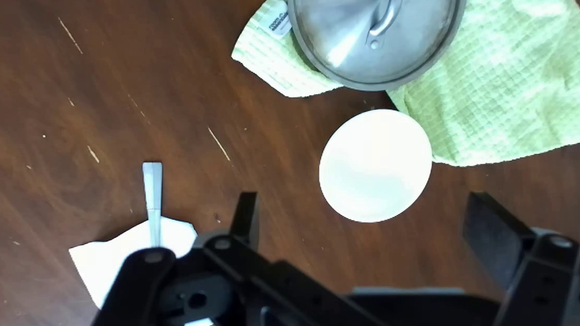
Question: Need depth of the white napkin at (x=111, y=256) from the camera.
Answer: 0.442 m

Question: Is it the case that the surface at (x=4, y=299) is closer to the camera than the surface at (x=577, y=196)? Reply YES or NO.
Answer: YES

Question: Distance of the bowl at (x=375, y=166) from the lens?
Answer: 0.469 m

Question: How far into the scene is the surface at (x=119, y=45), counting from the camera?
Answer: 0.381 m

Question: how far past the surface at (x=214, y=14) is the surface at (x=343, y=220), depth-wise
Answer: 0.099 m

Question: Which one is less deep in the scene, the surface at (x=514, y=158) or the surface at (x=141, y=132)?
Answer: the surface at (x=141, y=132)

